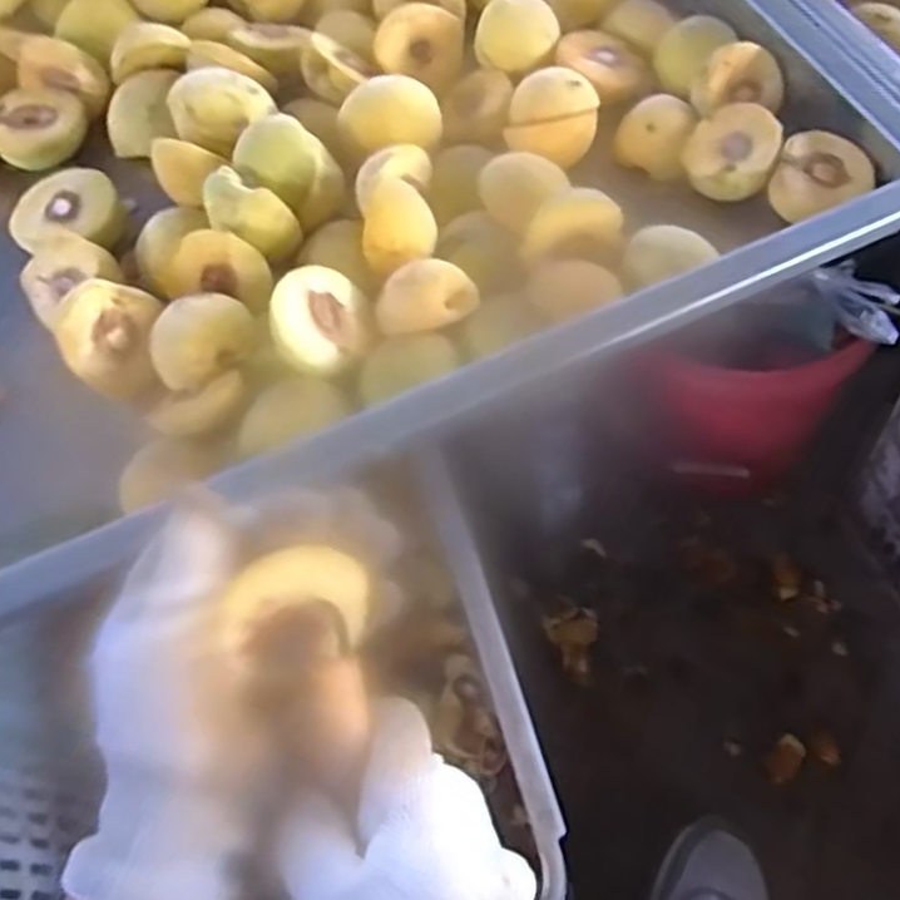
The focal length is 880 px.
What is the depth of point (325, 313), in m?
0.476
